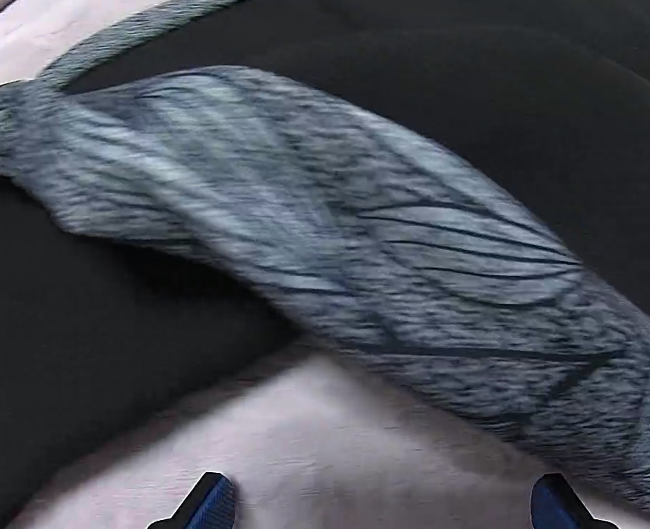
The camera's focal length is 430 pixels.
camera-to-point (284, 372) distance - 12 centimeters
farther object (point (648, 304) | point (190, 49)) - point (190, 49)
point (509, 175) depth (from camera) - 12 centimeters
range to point (113, 257) - 12 centimeters
point (378, 381) camera distance - 12 centimeters
